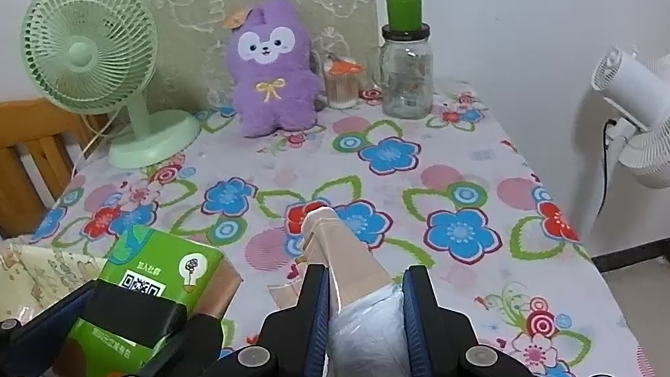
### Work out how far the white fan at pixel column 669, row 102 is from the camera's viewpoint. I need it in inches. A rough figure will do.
24 in.

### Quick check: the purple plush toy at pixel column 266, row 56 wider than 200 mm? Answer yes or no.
No.

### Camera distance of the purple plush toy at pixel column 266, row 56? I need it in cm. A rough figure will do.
61 cm.

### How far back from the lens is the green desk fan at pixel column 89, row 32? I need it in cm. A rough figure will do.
43 cm.

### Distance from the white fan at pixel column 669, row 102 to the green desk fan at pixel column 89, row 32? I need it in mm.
952 mm.

